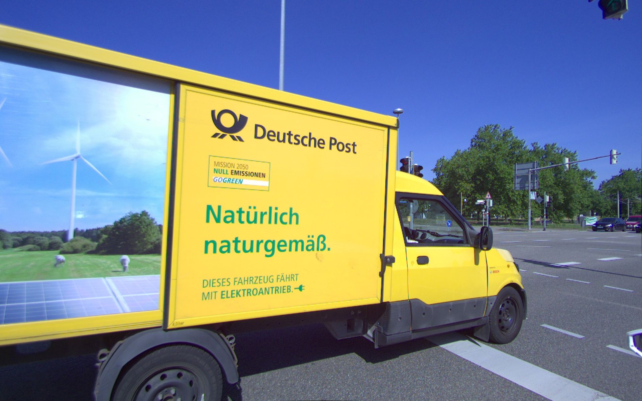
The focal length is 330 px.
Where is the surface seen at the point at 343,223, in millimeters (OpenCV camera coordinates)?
(151, 150, 2520)

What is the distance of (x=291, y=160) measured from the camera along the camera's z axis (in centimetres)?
233

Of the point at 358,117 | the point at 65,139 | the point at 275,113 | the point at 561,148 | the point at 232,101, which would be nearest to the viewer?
the point at 65,139

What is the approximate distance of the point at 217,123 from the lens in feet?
6.70

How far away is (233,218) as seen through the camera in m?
2.13

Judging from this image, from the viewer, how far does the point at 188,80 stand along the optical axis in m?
1.94

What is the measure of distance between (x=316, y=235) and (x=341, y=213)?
0.26m

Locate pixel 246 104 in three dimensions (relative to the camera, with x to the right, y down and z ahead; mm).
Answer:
(-504, -620, 2149)

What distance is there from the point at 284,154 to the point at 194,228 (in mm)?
761

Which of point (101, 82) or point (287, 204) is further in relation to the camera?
point (287, 204)

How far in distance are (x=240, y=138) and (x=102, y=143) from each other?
0.75 meters

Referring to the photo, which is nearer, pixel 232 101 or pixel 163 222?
pixel 163 222

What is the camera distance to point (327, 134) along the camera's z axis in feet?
8.02

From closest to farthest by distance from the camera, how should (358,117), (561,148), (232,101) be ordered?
(232,101) < (358,117) < (561,148)

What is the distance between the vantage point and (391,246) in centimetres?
311

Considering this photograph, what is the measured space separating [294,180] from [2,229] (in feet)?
5.15

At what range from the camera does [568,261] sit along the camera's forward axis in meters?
9.55

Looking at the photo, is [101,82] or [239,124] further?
[239,124]

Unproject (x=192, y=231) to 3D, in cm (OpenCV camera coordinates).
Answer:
(-79, 17, 198)

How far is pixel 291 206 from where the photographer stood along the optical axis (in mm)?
2330

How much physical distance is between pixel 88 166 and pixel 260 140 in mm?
971

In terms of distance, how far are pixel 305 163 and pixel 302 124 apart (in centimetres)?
26

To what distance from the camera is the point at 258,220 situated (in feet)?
7.22
